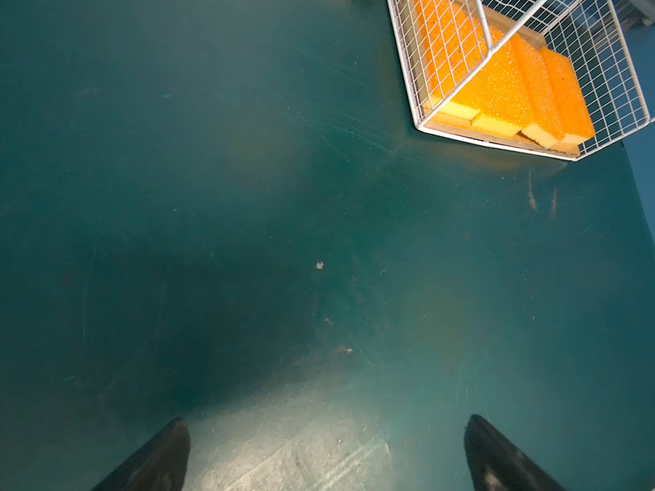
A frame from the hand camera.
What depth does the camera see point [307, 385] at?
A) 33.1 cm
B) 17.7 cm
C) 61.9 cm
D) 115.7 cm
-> B)
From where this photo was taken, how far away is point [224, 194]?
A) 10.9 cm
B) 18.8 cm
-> B)
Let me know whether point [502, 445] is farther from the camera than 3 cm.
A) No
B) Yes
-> B)
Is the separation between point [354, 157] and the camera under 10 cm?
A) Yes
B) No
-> B)
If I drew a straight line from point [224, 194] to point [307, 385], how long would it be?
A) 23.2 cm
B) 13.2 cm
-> B)
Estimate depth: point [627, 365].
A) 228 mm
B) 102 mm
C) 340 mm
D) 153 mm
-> C)
